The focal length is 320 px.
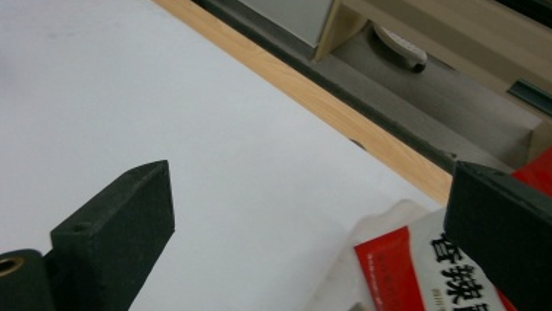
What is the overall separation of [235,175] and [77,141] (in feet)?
0.584

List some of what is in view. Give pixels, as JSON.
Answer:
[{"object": "packet", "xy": [442, 285]}]

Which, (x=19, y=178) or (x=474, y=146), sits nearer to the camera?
(x=19, y=178)

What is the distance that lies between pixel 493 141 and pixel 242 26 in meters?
1.409

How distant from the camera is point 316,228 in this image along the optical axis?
0.352m

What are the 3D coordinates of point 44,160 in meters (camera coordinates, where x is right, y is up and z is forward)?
(-0.241, -0.005, 0.332)

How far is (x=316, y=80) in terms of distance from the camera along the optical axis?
5.057 feet

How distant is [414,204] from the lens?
0.292 m

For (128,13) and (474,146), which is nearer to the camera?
(128,13)

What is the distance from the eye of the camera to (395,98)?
5.199 ft

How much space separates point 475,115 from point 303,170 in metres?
1.624

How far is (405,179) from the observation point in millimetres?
428

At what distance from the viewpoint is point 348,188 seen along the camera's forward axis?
15.63 inches

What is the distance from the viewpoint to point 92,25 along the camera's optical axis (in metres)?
0.484

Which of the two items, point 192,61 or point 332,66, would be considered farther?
point 332,66

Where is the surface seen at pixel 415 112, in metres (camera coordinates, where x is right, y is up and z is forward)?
(0.694, 0.213, 1.549)

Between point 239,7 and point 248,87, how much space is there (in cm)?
144.2

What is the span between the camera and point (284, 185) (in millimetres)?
379
